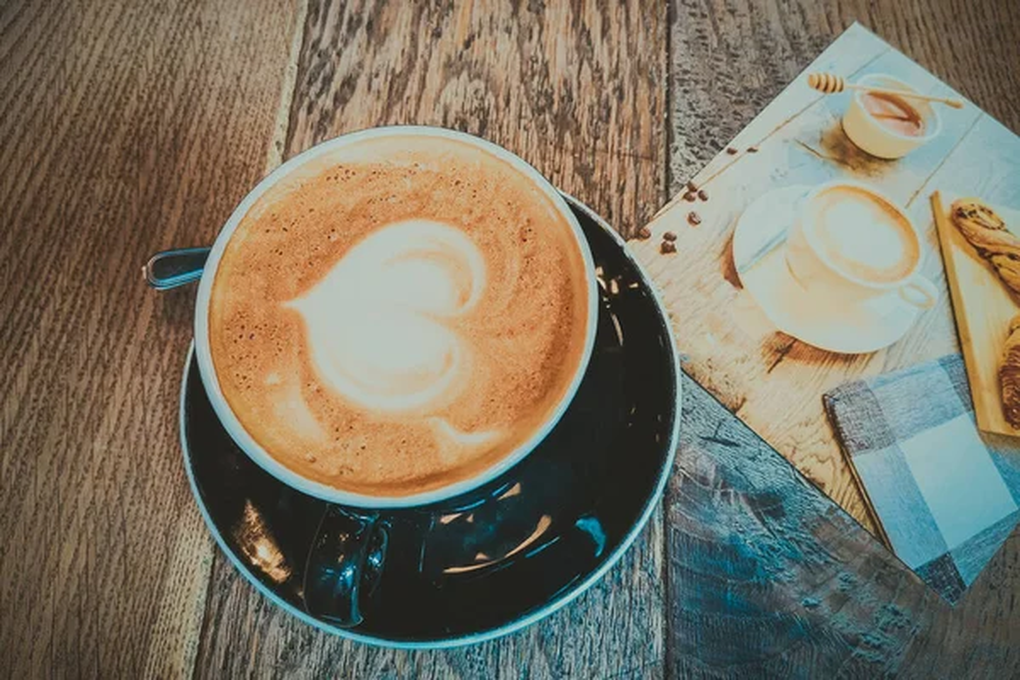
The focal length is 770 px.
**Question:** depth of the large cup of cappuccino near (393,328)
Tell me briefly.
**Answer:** It's roughly 22.5 centimeters from the lens.

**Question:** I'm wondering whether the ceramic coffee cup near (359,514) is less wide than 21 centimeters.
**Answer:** yes

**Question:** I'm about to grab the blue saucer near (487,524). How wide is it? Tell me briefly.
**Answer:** Something like 13.5 centimeters.

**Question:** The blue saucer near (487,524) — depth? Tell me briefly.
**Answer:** I'd say 22.9 centimeters.

